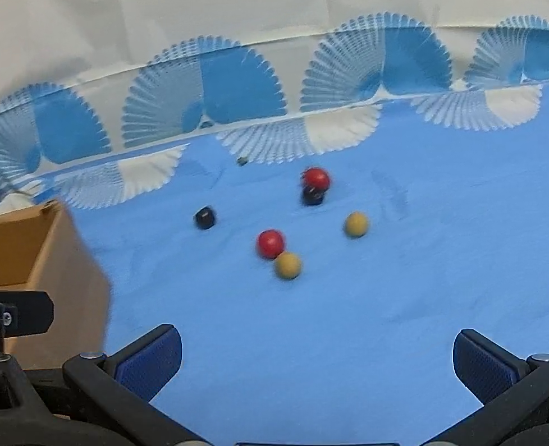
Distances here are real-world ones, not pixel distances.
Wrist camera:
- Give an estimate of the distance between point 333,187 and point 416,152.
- Approximately 5.2 in
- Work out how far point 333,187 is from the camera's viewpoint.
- Approximately 20.7 in
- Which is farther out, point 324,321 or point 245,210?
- Point 245,210
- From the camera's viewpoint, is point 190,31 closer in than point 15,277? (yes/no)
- No
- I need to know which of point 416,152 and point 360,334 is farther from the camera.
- Point 416,152
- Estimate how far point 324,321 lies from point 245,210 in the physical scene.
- Approximately 7.8 in
